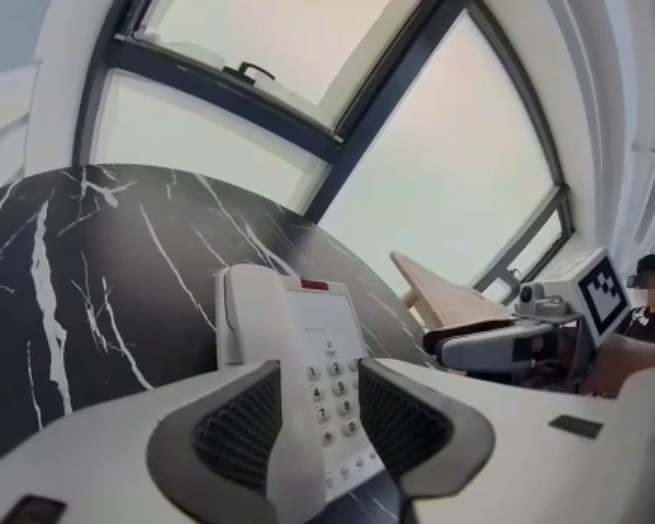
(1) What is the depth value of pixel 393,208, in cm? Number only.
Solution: 108.1
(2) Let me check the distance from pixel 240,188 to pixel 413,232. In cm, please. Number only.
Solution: 99.0
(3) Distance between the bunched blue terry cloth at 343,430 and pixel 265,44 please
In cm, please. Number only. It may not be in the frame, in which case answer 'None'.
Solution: None
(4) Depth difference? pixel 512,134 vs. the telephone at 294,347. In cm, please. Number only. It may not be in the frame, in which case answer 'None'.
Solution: 80.2
